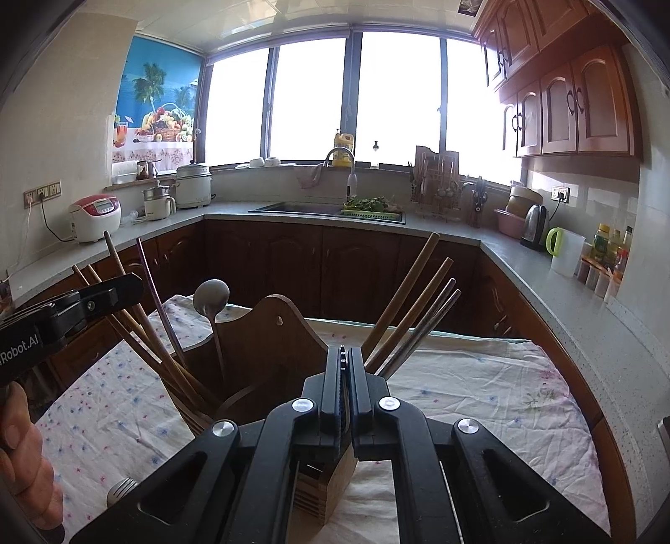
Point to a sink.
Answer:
(293,207)

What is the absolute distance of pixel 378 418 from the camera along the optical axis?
0.245ft

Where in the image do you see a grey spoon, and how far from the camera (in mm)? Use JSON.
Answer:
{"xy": [212, 293], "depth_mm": 204}

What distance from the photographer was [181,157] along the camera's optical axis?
5.490ft

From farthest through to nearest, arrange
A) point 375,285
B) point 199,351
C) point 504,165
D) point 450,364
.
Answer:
point 504,165 > point 375,285 > point 450,364 > point 199,351

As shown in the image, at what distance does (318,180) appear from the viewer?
1.597 meters

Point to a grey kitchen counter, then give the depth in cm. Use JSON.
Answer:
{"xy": [545, 285], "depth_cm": 57.8}

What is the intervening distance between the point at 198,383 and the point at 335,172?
5.285 feet

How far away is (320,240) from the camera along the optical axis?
1188 mm

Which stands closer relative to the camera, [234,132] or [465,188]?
[465,188]

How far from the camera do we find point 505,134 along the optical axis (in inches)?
45.90

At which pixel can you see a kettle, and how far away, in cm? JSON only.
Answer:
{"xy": [535, 226], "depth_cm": 95.2}

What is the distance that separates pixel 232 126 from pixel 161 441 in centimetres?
229.6

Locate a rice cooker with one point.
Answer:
[95, 211]

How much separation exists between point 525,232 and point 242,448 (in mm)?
1394

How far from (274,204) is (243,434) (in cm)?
166.4

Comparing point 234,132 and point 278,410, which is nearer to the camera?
point 278,410

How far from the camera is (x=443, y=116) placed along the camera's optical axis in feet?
4.600

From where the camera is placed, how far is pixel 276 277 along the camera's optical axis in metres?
1.326

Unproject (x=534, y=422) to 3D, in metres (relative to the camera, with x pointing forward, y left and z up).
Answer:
(0.244, -0.270, -0.188)

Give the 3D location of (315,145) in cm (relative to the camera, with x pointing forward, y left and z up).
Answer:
(171.5, 18.9, 105.5)

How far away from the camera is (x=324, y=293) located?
1302 millimetres
